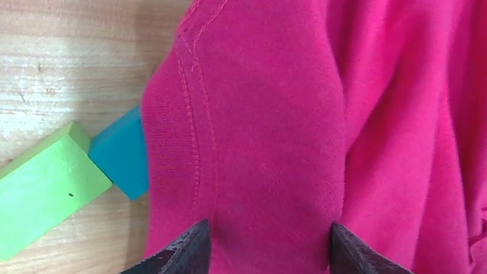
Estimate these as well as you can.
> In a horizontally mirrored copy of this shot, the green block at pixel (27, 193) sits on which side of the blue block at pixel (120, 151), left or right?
Right
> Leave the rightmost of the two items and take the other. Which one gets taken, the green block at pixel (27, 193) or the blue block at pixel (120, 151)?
The green block
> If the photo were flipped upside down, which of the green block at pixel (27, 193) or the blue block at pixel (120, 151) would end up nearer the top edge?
The green block
